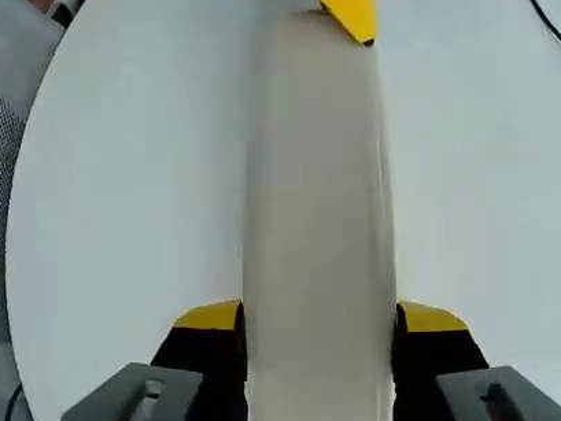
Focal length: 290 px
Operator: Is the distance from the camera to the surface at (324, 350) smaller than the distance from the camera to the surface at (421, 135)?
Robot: Yes
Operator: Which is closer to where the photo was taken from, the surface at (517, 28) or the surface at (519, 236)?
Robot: The surface at (519, 236)
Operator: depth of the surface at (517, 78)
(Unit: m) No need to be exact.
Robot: 0.16 m
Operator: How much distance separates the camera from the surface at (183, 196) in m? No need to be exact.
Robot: 0.16 m
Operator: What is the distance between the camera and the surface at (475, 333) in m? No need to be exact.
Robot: 0.13 m
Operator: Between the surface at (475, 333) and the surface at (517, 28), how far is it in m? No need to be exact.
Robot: 0.29 m
